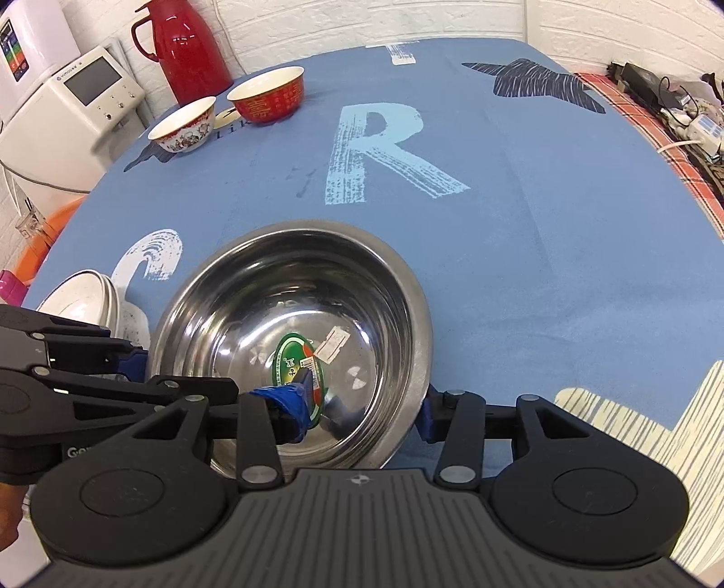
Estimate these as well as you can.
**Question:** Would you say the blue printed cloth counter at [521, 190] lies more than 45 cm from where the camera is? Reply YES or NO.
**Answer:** NO

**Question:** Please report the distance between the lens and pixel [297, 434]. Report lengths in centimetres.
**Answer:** 10.2 cm, roughly.

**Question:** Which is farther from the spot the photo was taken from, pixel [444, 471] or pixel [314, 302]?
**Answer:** The farther one is pixel [314, 302].

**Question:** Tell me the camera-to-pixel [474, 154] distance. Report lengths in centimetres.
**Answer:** 27.2 cm from the camera.

